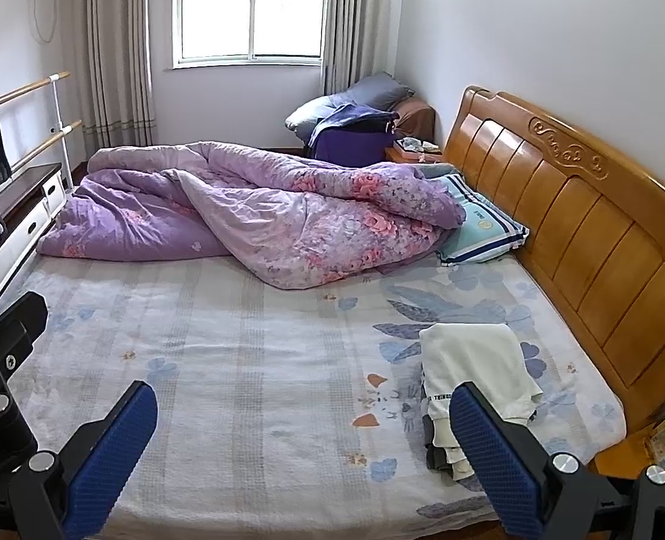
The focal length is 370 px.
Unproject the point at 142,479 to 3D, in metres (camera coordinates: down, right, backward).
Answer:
(0.426, -0.378, -0.596)

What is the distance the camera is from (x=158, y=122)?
3.012 m

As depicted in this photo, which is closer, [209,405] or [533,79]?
[209,405]

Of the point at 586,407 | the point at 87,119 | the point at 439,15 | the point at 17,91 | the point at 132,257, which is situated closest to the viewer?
the point at 586,407

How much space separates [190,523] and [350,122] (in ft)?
7.667

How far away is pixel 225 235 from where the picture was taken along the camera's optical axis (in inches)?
47.70

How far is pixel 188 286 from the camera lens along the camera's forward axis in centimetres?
109.5

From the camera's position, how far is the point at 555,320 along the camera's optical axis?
1.110 meters

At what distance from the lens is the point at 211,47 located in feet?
9.344

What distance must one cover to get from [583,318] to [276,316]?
0.994 metres

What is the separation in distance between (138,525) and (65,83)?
354.2cm

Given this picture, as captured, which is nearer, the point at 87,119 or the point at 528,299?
the point at 528,299

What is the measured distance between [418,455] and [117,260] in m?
1.124

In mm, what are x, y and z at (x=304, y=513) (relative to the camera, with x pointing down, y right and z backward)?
(474, -46, -614)

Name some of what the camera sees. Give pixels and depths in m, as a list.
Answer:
- bed [239,372]: 0.856 m
- cream garment [476,366]: 0.807 m

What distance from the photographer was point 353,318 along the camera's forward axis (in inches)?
42.39

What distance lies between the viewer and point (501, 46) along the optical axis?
1542 millimetres

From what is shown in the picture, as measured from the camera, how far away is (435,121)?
2433 millimetres
